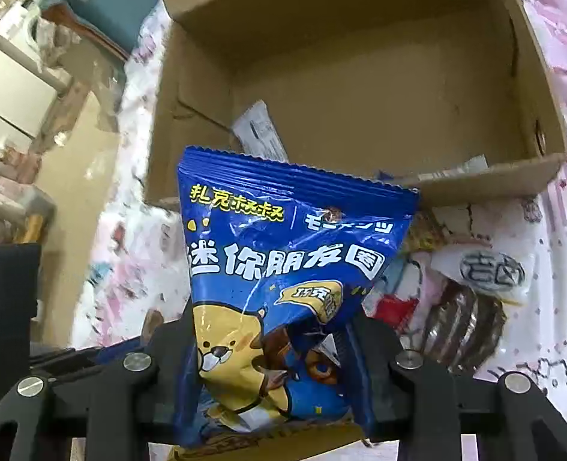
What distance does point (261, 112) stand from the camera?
338 millimetres

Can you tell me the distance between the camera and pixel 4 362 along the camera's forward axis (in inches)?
5.05

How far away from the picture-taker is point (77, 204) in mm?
1488

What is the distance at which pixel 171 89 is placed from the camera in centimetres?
29.4

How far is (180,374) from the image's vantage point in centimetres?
7.8

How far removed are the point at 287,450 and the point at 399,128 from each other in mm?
251

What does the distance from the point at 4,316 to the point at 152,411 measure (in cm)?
12.3

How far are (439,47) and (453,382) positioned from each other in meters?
0.29

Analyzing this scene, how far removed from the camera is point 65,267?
1.35 meters

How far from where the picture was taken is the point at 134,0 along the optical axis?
593 mm

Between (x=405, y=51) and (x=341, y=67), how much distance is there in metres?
0.06

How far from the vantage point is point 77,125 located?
6.171ft

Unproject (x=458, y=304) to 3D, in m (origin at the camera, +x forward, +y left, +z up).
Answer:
(0.210, -0.109, -0.048)

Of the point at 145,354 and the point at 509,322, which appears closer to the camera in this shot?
the point at 145,354

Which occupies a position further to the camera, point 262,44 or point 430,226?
point 262,44

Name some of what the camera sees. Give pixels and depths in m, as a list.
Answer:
- open cardboard box [536, 98]: 0.170 m
- blue snack bag [281, 285]: 0.090 m
- white packet [258, 129]: 0.332 m

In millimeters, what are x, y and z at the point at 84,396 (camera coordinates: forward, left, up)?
(70, 45, -39)

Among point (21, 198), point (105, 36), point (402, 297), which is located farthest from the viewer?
point (21, 198)
